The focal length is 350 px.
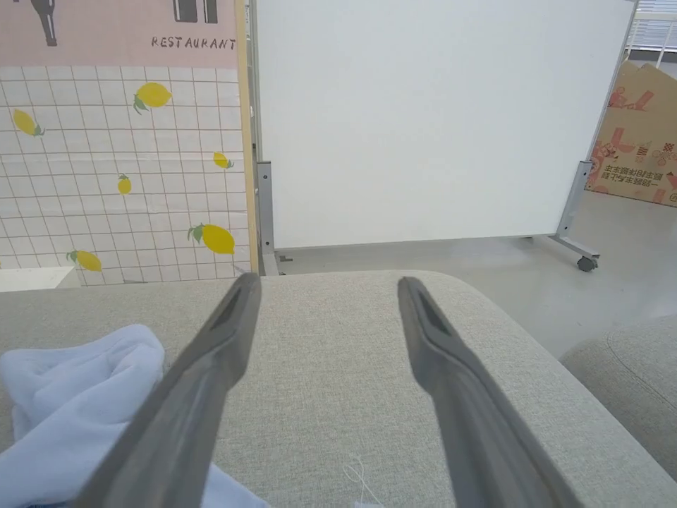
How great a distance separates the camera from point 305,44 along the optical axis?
0.922 metres

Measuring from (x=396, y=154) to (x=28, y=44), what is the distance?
95.5cm

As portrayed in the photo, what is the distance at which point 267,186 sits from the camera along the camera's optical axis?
1.051 m

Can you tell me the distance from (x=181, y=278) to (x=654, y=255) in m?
1.828

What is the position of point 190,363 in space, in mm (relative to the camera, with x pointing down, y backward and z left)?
(23, -72, 31)

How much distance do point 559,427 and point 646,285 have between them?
1.325 m

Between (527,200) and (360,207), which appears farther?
(527,200)

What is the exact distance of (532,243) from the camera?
1526 millimetres

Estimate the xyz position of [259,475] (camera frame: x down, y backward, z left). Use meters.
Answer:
(0.145, -0.223, 0.052)

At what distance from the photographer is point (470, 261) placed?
1.358 meters

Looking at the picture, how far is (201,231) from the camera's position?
0.896m

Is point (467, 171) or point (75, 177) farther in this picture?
point (467, 171)

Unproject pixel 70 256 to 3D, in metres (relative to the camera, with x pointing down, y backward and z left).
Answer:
(0.007, -0.844, 0.692)

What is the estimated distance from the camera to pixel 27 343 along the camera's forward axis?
30.7cm

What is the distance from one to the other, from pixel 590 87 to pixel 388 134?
710 millimetres

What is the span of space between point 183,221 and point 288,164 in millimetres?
364

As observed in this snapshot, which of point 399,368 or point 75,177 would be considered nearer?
point 399,368

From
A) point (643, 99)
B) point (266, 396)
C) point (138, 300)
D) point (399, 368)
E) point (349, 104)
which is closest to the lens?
point (266, 396)

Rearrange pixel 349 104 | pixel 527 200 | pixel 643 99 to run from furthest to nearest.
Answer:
pixel 643 99 → pixel 527 200 → pixel 349 104

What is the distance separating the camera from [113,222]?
83.2 centimetres

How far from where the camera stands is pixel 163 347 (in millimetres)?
316

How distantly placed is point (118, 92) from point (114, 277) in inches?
18.46

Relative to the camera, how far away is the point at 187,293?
1.369ft
